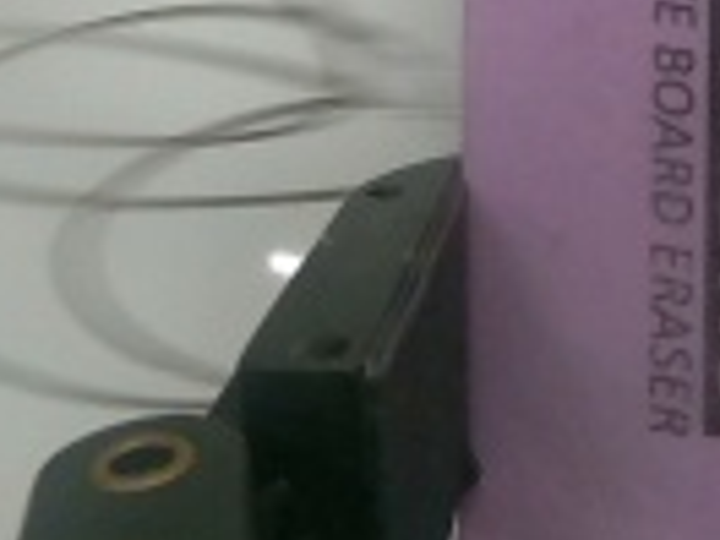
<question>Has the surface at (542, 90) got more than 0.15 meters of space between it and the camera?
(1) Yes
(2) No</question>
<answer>2</answer>
